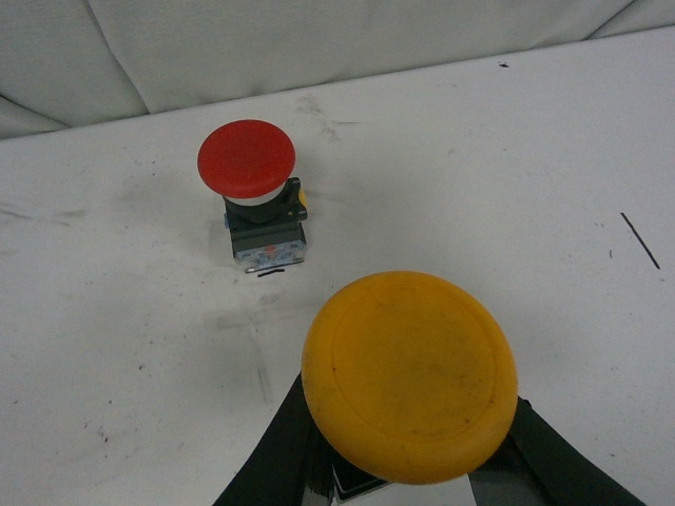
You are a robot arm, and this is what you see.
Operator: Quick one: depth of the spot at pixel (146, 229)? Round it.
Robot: 23 cm
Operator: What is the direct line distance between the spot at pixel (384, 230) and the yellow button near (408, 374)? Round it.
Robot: 17 cm
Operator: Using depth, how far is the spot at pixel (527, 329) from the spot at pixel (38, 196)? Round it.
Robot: 28 cm
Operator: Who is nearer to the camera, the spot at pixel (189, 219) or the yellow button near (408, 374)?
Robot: The yellow button near (408, 374)
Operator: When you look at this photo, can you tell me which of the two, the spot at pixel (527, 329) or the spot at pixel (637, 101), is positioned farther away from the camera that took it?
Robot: The spot at pixel (637, 101)
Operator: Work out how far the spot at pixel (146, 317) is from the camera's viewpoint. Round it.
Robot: 21 cm
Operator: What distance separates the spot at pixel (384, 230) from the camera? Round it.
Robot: 24 cm
